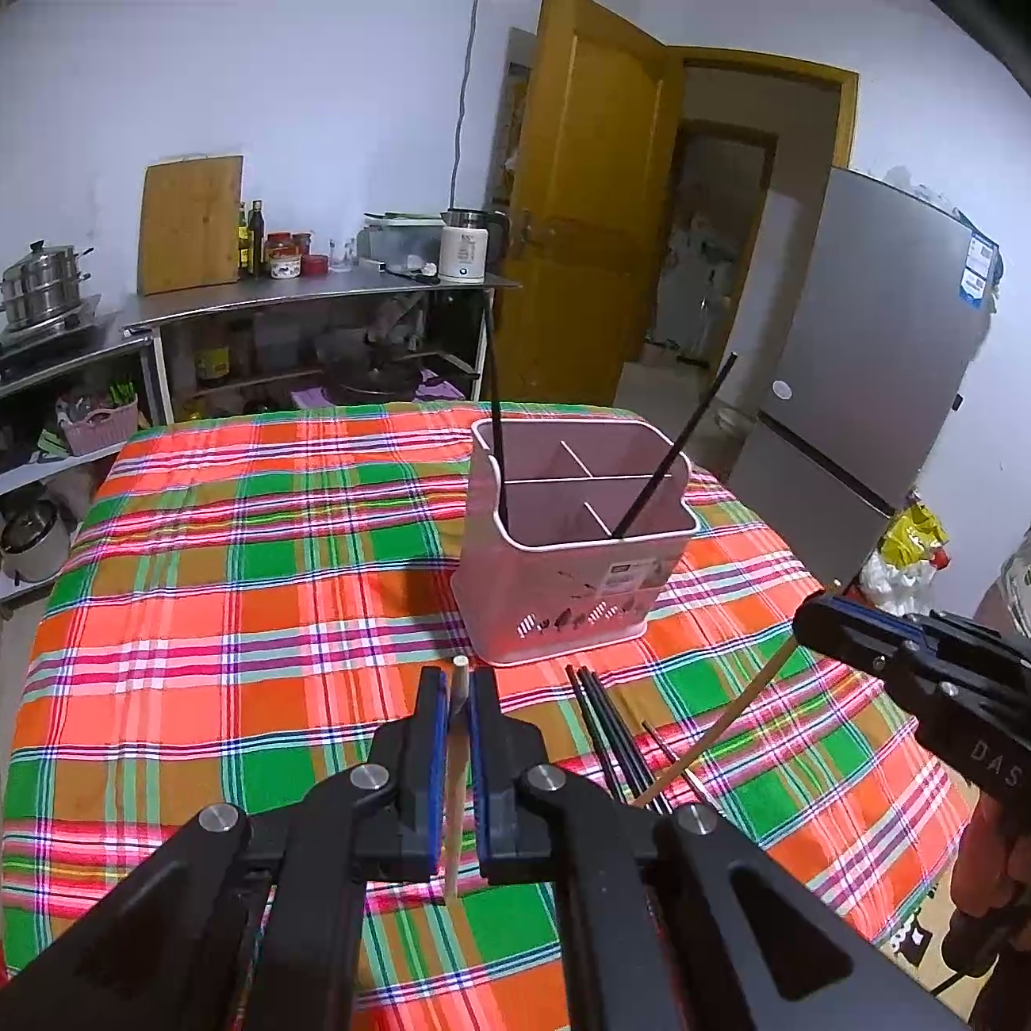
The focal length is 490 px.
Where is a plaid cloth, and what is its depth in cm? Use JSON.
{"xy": [252, 603], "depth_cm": 34.4}
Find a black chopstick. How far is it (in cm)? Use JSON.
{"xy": [595, 739], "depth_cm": 30.0}
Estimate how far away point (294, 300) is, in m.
1.078
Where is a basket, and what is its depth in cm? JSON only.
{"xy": [547, 588], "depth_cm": 30.0}
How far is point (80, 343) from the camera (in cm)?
84.1
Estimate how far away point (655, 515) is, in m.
0.341
